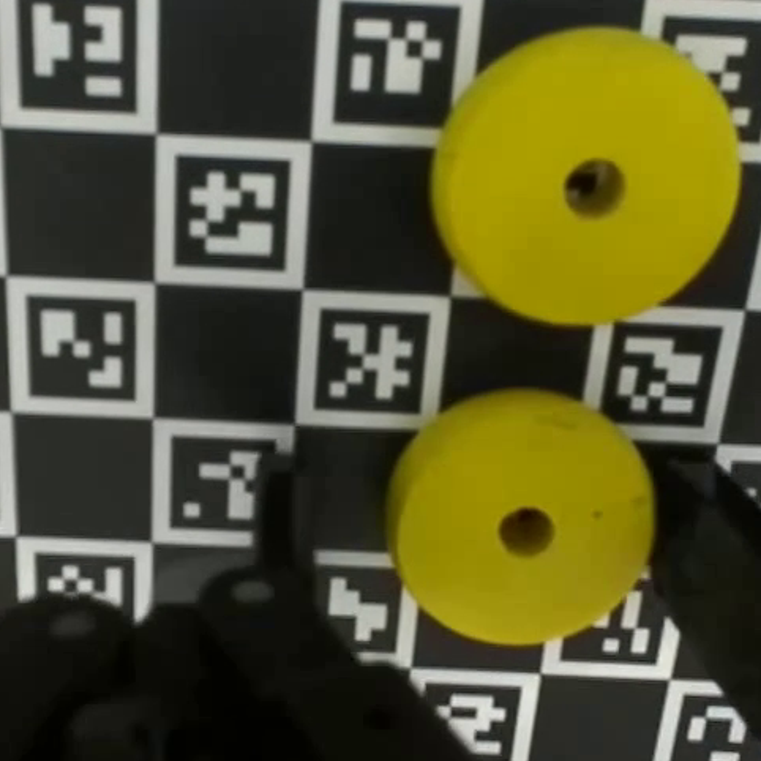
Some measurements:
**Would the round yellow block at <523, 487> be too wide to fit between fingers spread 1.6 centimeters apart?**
yep

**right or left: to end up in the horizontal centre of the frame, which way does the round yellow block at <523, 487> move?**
left

